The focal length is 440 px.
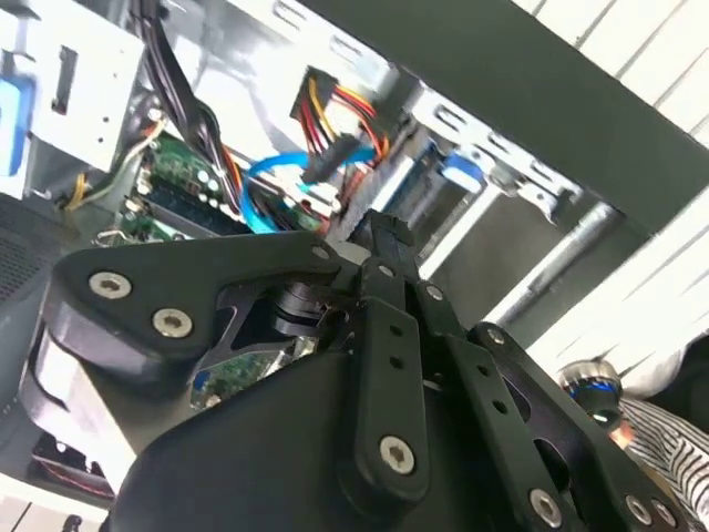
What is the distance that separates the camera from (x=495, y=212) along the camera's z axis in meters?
0.316

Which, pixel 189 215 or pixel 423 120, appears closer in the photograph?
pixel 423 120

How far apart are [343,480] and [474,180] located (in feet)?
0.497

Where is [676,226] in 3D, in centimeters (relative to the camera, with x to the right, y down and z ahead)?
(27.9, -3.2, 37.4)

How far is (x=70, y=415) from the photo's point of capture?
0.070 m

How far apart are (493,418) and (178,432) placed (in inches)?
2.11

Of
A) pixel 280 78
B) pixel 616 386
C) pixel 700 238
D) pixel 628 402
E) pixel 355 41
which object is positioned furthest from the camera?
pixel 628 402

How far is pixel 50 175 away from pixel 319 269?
0.187 m

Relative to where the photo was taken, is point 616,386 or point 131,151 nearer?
point 131,151

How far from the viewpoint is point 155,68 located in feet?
0.671

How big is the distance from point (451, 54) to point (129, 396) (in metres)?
0.143

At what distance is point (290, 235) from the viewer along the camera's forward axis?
11.3cm

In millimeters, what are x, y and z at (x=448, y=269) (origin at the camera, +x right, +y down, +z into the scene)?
(75, 5, 346)

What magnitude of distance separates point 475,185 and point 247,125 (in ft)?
0.719

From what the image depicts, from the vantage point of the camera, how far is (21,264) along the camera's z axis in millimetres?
301

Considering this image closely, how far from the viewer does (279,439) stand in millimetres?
65

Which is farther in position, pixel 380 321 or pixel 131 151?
pixel 131 151

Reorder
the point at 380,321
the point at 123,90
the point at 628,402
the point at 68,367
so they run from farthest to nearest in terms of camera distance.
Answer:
the point at 628,402 > the point at 123,90 > the point at 380,321 > the point at 68,367

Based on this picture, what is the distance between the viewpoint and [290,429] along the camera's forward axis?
0.222ft

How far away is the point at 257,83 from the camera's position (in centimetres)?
32.7

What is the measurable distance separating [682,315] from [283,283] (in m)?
0.470

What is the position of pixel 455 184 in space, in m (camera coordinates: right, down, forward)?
(0.047, -0.036, 0.201)

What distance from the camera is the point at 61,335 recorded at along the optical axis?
0.218 feet
